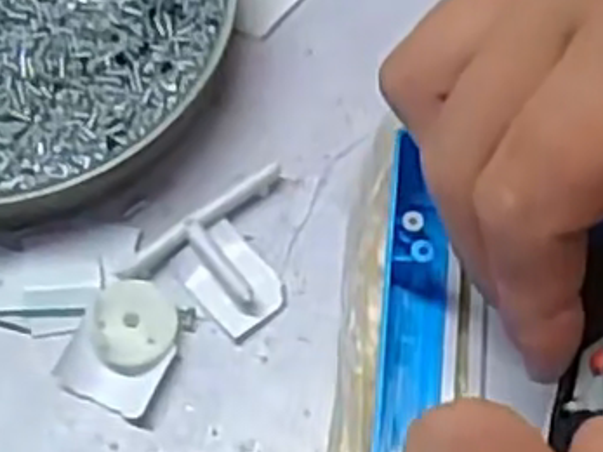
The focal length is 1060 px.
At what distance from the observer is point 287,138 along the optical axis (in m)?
0.30

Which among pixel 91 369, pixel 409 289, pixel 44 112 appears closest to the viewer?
pixel 409 289

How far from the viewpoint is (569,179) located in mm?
180

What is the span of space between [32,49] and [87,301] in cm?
8.2

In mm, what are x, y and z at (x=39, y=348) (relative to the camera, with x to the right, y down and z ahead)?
(-69, 32, 273)

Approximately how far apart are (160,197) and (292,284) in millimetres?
45

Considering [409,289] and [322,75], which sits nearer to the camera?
[409,289]

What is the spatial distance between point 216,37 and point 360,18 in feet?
0.14

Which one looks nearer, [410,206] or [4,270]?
[410,206]

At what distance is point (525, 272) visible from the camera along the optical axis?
194mm

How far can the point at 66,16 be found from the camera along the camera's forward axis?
0.31 m

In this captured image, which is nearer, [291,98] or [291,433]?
[291,433]

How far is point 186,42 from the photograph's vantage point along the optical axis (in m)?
0.31

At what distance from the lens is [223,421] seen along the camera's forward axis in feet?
0.87

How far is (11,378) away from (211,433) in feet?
0.18

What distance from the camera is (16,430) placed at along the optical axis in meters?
0.26

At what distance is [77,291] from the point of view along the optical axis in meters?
0.28

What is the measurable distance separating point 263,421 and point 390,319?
0.05 metres

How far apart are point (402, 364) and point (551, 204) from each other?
67 millimetres

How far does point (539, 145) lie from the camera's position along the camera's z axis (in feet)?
0.60

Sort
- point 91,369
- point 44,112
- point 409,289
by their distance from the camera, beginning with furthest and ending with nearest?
1. point 44,112
2. point 91,369
3. point 409,289

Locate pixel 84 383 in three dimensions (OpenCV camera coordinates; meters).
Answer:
(-0.055, 0.040, 0.267)

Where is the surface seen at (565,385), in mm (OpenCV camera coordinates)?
(51, 31, 211)
